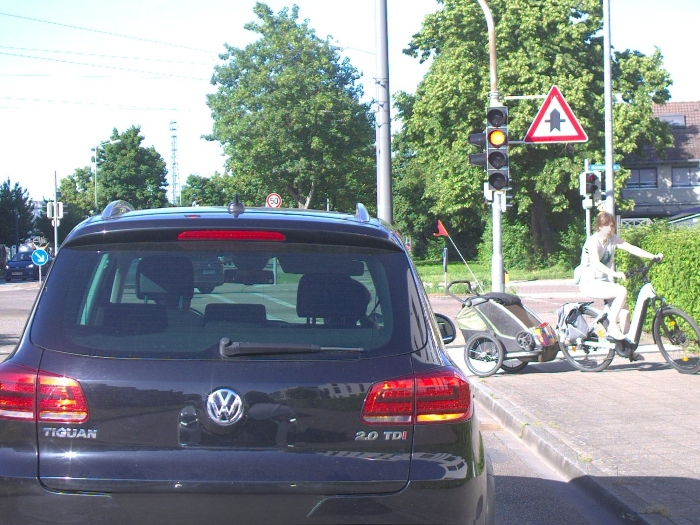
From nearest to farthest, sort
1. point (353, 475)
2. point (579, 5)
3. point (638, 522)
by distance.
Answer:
point (353, 475)
point (638, 522)
point (579, 5)

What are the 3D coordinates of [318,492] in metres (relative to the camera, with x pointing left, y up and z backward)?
(0.09, -0.69, -4.56)

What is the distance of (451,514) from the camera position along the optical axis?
4748mm

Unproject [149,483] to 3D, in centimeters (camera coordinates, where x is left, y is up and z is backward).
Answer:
(63, -69, -469)

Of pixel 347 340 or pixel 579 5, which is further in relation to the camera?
pixel 579 5

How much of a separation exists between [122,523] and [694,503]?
462 centimetres

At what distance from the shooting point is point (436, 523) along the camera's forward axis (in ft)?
15.6

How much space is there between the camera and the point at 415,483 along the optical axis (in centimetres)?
477

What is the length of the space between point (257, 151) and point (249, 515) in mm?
63495

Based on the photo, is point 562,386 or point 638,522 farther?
point 562,386

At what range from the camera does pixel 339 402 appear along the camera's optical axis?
183 inches

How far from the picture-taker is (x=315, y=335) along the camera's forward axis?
4.75 m

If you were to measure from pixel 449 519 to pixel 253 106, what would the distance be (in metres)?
66.0

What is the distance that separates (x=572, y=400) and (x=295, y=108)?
52.9 meters

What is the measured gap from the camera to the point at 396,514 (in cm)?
468

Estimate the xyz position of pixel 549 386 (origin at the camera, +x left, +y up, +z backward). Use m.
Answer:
(-2.02, -1.24, -15.25)

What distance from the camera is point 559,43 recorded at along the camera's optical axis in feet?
167

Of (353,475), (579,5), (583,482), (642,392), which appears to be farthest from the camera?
(579,5)

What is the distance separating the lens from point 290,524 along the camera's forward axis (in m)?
4.79

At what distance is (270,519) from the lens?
4.70m

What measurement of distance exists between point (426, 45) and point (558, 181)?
7.39 m

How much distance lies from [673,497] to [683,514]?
2.02 feet
